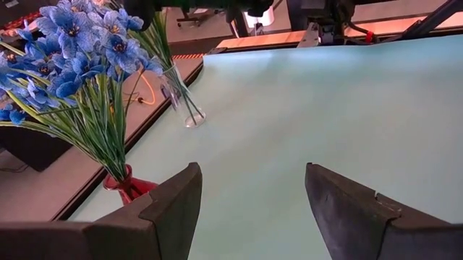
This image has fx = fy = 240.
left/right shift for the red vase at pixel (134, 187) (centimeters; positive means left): 15.5
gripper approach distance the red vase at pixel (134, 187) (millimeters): 194
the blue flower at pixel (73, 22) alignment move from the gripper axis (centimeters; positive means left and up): (13.6, 7.4)
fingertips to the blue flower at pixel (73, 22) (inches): 7.3
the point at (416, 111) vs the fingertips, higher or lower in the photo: higher
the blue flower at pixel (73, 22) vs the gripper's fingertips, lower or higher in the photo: higher
